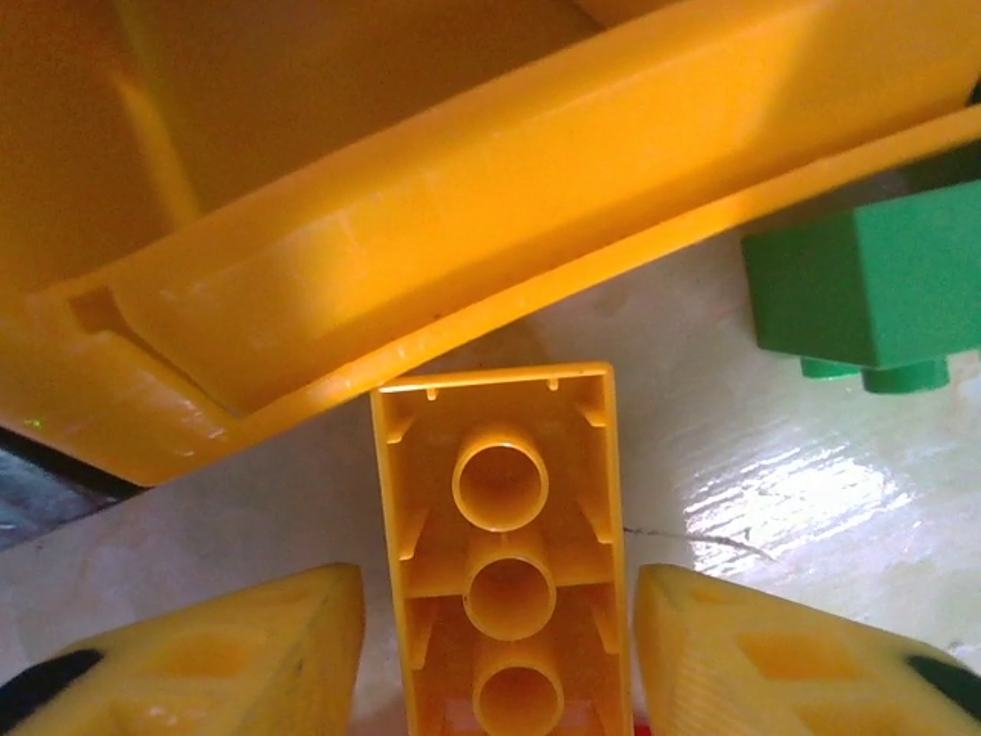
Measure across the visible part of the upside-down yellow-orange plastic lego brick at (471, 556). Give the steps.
Actual span ≈ 3.2 cm
Edge pixels: (389, 561), (623, 548)
Span in the image = √((623 − 389)² + (561 − 548)²) = 234 px
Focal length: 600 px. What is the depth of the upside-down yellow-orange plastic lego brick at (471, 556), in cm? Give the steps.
Depth = focal length × actual span ÷ span in the image = 600 × 3.2 ÷ 234 = 8.2 cm
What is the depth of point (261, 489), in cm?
10.3
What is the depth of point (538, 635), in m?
0.088
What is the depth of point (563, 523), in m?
0.093
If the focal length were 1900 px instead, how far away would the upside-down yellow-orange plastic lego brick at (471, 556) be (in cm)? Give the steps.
Depth = focal length × actual span ÷ span in the image = 1900 × 3.2 ÷ 234 = 26.0 cm
